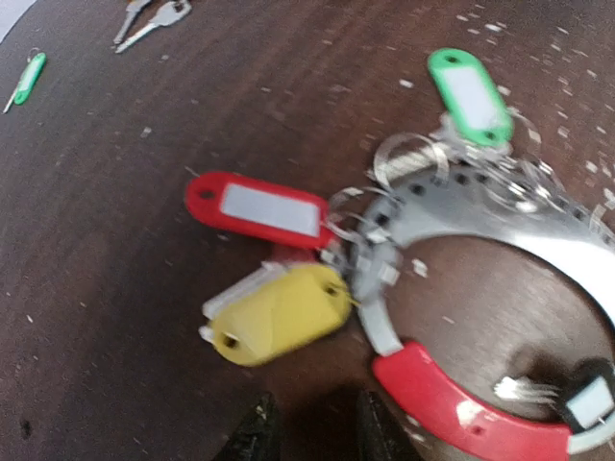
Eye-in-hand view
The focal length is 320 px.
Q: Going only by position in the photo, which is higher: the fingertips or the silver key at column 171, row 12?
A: The silver key at column 171, row 12.
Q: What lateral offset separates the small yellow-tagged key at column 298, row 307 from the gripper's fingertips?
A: Left by 0.3 in.
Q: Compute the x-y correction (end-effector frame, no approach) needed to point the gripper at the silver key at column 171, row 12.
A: Left by 3.6 in and up by 5.9 in.
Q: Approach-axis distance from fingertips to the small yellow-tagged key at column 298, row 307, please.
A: 0.6 in.
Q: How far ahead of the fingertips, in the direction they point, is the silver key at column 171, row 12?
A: 5.1 in.
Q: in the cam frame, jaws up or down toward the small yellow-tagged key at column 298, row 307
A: Up.
